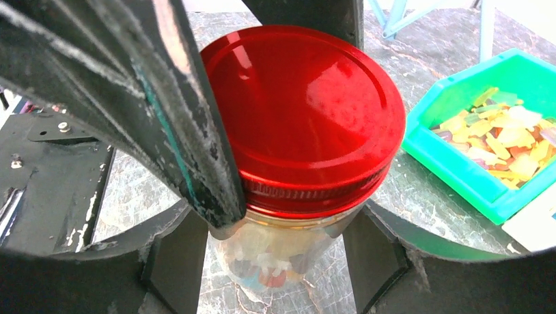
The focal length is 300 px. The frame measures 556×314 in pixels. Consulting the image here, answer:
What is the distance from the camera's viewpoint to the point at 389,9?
1.920 ft

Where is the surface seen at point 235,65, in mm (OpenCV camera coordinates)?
(-12, -26, 83)

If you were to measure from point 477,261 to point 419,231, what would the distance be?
0.145 ft

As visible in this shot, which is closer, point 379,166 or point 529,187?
point 379,166

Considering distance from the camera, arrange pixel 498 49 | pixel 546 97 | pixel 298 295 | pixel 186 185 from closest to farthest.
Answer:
pixel 186 185
pixel 298 295
pixel 546 97
pixel 498 49

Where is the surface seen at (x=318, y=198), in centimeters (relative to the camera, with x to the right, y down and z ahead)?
(0.9, 0.9, 6.6)

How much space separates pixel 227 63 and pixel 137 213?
0.718ft

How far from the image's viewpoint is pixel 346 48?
0.298 ft

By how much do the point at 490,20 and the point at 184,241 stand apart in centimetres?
40.6

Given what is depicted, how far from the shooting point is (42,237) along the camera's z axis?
239 millimetres

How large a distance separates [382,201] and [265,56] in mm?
228

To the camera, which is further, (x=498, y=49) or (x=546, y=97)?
(x=498, y=49)

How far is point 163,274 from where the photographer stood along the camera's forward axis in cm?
8.3

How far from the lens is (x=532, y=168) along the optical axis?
10.98 inches

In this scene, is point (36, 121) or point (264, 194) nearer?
point (264, 194)

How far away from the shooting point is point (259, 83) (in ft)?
0.26

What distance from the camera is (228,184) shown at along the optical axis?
2.47 inches

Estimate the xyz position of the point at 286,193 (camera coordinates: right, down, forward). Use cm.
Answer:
(0.2, 0.8, 6.5)

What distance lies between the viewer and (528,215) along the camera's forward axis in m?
0.22

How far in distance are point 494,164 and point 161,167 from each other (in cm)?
33.9

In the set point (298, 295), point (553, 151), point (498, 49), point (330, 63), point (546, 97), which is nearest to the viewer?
point (330, 63)

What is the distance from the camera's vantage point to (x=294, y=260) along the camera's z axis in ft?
0.33

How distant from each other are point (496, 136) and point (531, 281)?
34.6 cm
